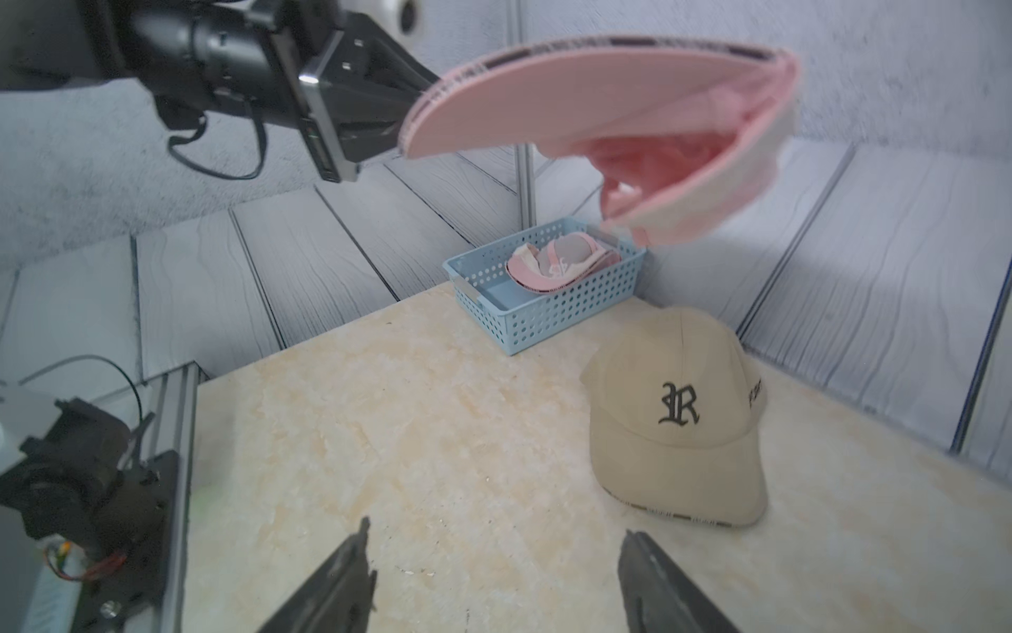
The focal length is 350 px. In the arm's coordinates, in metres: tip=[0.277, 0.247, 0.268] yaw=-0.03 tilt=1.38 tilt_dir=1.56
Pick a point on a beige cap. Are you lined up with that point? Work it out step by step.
Beige cap: pixel (674, 405)
Spot straight below the gripper: below the image
Offset right in the image: about 0.155 m
Offset up in the image: about 0.203 m
Image right, in the arm's axes = (cos(yaw), sin(yaw)) = (cos(-0.03), sin(-0.03)) = (1.000, -0.030)
Image up, in the arm's axes = (-sin(yaw), cos(yaw)) = (0.030, 1.000)
Move = offset right * image right + offset up * image up = 0.155 * (1.000, -0.030) + 0.203 * (0.030, 1.000) = (0.161, 0.198) m
Target = tip + move = (0.277, 0.247) + (0.161, 0.198) = (0.438, 0.445) m
Length of the move = sqrt(0.161^2 + 0.198^2) = 0.255 m
Lined up (within 0.02 m)? 0.255 >= 0.02, so no
